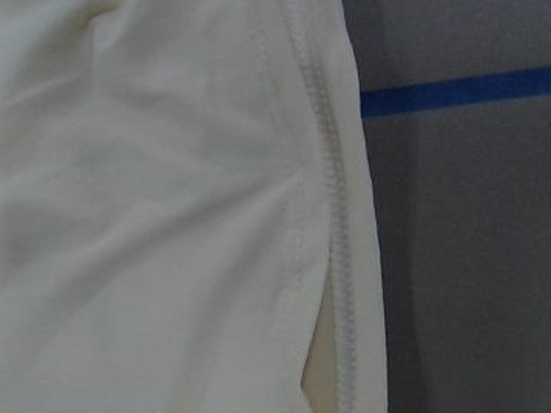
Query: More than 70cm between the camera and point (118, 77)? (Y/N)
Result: N
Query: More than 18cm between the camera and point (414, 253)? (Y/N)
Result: Y
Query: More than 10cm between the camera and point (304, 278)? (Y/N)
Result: Y
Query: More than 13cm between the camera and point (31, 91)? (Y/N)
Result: Y
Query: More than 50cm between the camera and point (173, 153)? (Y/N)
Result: N
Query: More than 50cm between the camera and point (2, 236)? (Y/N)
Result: N
